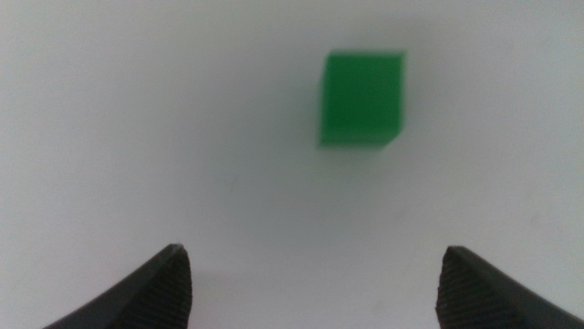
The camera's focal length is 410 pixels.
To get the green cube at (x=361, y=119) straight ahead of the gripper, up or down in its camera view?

up

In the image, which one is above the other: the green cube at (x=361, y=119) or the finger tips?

the green cube at (x=361, y=119)

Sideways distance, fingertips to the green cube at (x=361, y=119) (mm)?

right 34mm

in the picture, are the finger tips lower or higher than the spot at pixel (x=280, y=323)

higher

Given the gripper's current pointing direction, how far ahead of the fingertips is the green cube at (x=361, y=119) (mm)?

137mm

